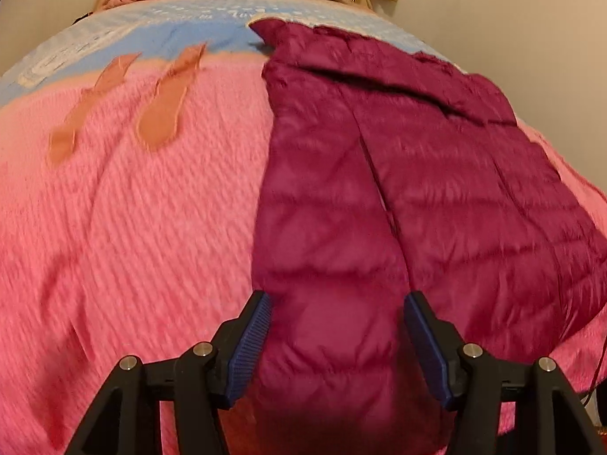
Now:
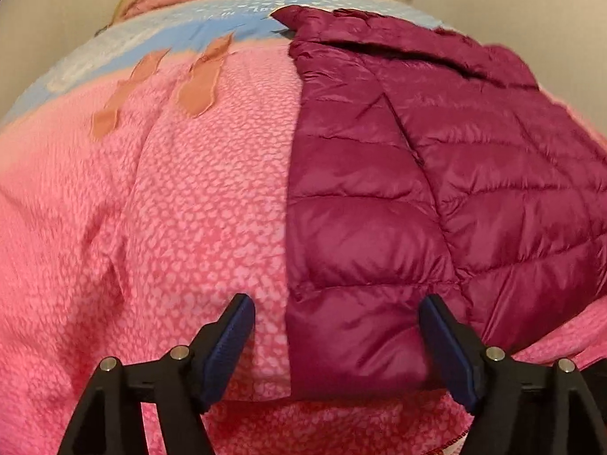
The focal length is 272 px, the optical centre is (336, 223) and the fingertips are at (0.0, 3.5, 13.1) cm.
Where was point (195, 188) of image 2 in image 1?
[152, 247]
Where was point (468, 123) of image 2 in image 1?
[447, 177]
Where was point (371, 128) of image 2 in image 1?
[346, 186]
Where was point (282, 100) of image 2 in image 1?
[250, 137]
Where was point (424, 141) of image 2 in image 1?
[401, 201]
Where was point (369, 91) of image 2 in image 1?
[345, 135]
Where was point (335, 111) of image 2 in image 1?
[307, 161]
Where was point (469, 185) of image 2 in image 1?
[446, 255]
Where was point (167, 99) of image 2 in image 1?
[128, 122]
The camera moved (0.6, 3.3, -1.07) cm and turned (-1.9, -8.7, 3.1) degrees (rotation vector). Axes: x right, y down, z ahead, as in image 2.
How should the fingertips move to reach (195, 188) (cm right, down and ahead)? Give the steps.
Match in image 1: (152, 247)
Lens distortion: too large to triangulate
Depth by eye ≈ 13.7 cm
Right of the camera ≈ -8.0 cm
Down from the camera ≈ -2.0 cm
Offset = (right, down, depth) − fingertips = (-8.0, -2.0, 13.7) − (0.0, 3.5, 13.1) = (-8.0, -5.5, 0.6) cm
If I closed now, would that point be between the fingertips? no
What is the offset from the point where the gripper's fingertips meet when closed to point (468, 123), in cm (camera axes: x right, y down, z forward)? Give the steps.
Match in image 1: (447, 177)
Lens distortion: too large to triangulate
Depth by eye ≈ 18.9 cm
Right of the camera ≈ 10.5 cm
Down from the camera ≈ -8.0 cm
Offset = (right, down, depth) − fingertips = (10.5, -8.0, 18.9) − (0.0, 3.5, 13.1) = (10.5, -11.5, 5.8) cm
If I closed now, would that point be between the fingertips? no
